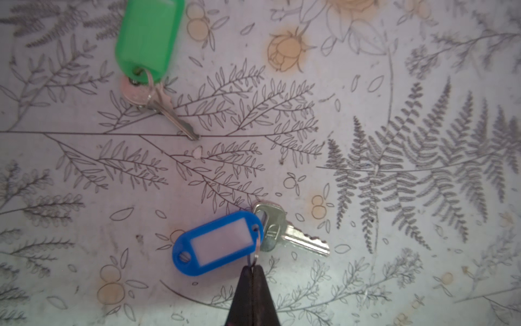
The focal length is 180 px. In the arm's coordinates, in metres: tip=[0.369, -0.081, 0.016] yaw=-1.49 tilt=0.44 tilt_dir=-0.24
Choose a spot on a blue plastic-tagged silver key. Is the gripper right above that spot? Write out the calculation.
Blue plastic-tagged silver key: at (220, 245)
Where the gripper would land: (248, 267)
Offset right in the picture ~ -0.016 m
Offset up in the picture ~ 0.013 m
Picture right, in the arm's axes = (cos(yaw), sin(yaw)) = (cos(-1.49), sin(-1.49)) = (0.081, -0.997)
Picture up, in the arm's axes = (-sin(yaw), cos(yaw)) = (0.997, 0.081)
Move = offset right * picture right + offset up * picture up = -0.016 * (0.081, -0.997) + 0.013 * (0.997, 0.081) = (0.012, 0.017) m
Target = tip + move = (0.369, -0.081) + (0.012, 0.017) = (0.381, -0.064) m
Length of the move = sqrt(0.012**2 + 0.017**2) = 0.021 m
Lined up (within 0.02 m)? 0.021 >= 0.02, so no
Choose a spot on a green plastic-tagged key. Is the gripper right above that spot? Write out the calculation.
Green plastic-tagged key: at (146, 42)
Where the gripper would land: (248, 267)
Offset right in the picture ~ -0.048 m
Offset up in the picture ~ 0.106 m
Picture right, in the arm's axes = (cos(yaw), sin(yaw)) = (cos(-1.49), sin(-1.49)) = (0.081, -0.997)
Picture up, in the arm's axes = (-sin(yaw), cos(yaw)) = (0.997, 0.081)
Move = offset right * picture right + offset up * picture up = -0.048 * (0.081, -0.997) + 0.106 * (0.997, 0.081) = (0.102, 0.056) m
Target = tip + move = (0.369, -0.081) + (0.102, 0.056) = (0.471, -0.025) m
Length of the move = sqrt(0.102**2 + 0.056**2) = 0.116 m
Lined up (within 0.02 m)? 0.116 >= 0.02, so no
